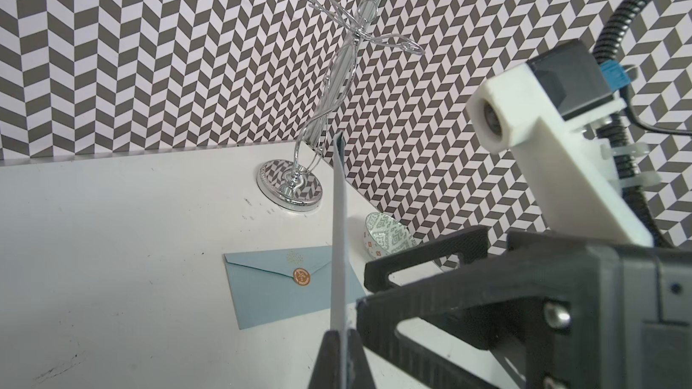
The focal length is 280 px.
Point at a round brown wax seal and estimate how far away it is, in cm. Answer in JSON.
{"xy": [300, 274], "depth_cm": 45.9}
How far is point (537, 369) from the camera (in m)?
0.094
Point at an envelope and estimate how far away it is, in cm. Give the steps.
Position in the image: (272, 296)
Opposite edges: (277, 249), (284, 318)
Apparent size = sqrt((284 - 277)^2 + (318 - 249)^2) = 69 px
Actual size ≈ 10.5 cm
Depth = focal length * actual size / apparent size = 280 * 10.5 / 69 = 42.6 cm
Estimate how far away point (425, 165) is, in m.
0.709
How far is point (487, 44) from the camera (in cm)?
59.4
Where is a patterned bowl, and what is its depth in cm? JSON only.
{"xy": [388, 238], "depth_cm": 56.4}
